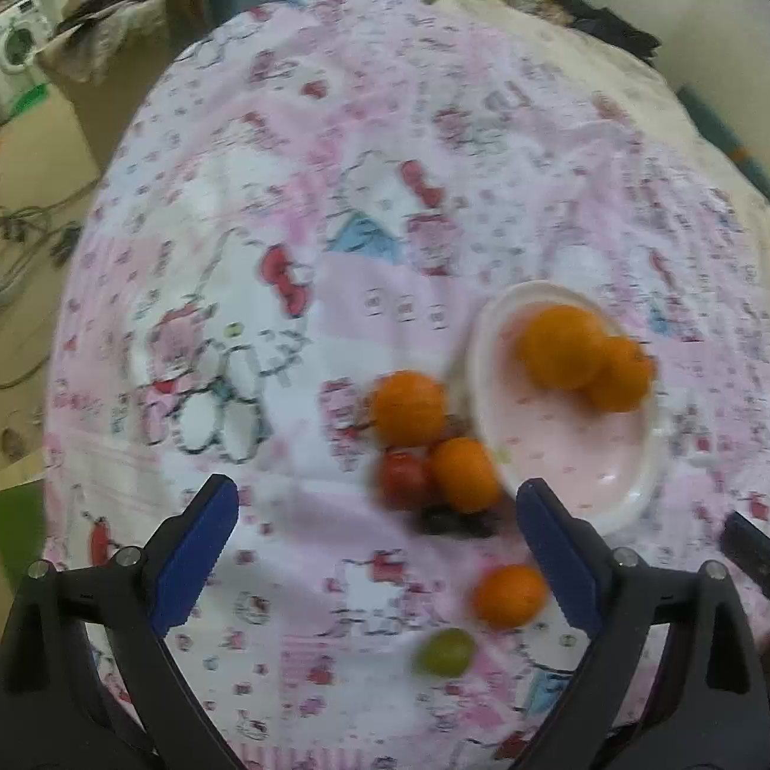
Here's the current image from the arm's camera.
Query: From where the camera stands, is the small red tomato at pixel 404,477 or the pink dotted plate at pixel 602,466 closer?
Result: the small red tomato
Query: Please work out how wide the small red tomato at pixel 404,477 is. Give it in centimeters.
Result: About 2.9 cm, judging by the image.
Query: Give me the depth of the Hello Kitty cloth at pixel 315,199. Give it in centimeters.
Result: It's 24.2 cm away.
